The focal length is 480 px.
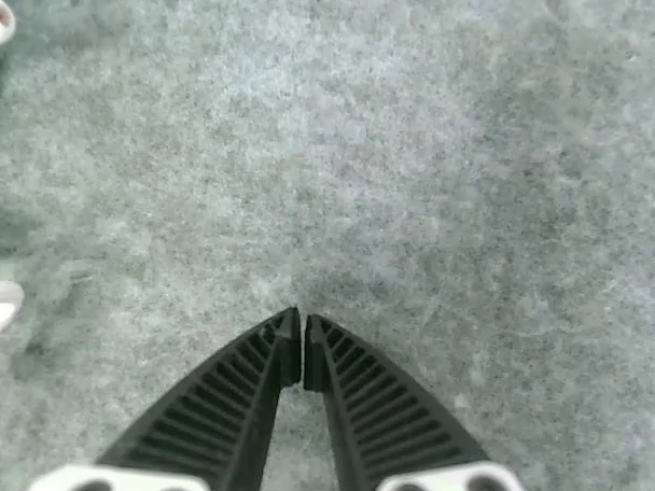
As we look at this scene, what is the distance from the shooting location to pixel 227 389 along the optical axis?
0.101 m

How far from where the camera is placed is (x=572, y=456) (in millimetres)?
146

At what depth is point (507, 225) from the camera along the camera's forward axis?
156 mm

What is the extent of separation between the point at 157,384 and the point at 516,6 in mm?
173

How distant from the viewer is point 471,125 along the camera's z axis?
0.527 feet

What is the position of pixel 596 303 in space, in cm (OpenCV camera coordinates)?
(8.5, 1.8, 15.1)

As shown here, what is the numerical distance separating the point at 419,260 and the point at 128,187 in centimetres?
10.0

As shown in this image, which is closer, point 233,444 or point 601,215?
point 233,444

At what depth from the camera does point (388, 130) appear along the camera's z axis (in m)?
0.162

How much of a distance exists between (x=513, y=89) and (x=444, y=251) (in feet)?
0.194

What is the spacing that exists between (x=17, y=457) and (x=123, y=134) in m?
0.110

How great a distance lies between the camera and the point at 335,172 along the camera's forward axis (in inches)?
6.37

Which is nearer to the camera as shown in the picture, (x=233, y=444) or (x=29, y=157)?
(x=233, y=444)

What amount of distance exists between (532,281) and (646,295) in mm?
36

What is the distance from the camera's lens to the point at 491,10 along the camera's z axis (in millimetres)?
165

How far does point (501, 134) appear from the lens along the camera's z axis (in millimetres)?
160

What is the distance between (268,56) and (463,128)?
7.1 cm

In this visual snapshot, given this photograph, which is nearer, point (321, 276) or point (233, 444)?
point (233, 444)

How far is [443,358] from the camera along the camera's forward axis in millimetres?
152

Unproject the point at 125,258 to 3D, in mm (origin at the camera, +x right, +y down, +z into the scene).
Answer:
(-66, 4, 162)

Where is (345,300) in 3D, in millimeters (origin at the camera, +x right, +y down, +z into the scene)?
(6, 18, 157)
